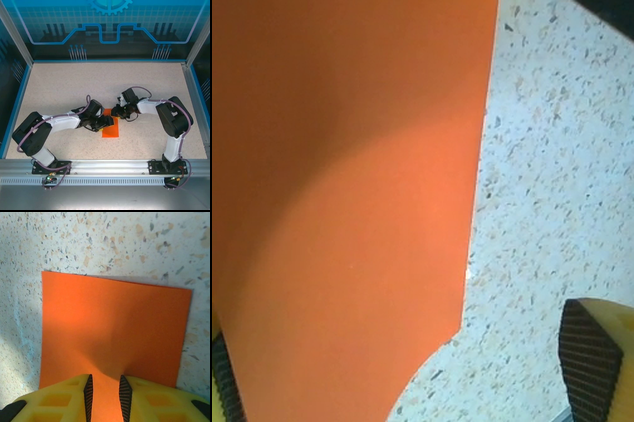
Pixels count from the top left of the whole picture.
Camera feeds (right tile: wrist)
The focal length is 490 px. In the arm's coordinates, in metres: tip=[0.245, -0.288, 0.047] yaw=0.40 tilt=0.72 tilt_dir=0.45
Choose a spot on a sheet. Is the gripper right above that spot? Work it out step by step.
Sheet: at (307, 128)
Spot straight below the gripper: (318, 236)
Error right in the image ≈ 0.002 m
Error up in the image ≈ 0.027 m
Image right, in the arm's axes = (cos(yaw), sin(yaw)) = (cos(0.40), sin(0.40)) = (0.921, 0.389)
Image up, in the arm's axes = (-sin(yaw), cos(yaw)) = (-0.389, 0.921)
Move = error right * image right + error up * image up = 0.002 * (0.921, 0.389) + 0.027 * (-0.389, 0.921) = (-0.009, 0.026) m
Target = tip + move = (0.245, -0.288) + (-0.009, 0.026) = (0.236, -0.262) m
Length of the move = sqrt((-0.009)^2 + 0.026^2) = 0.028 m
Lined up (within 0.02 m)? 0.028 >= 0.02, so no
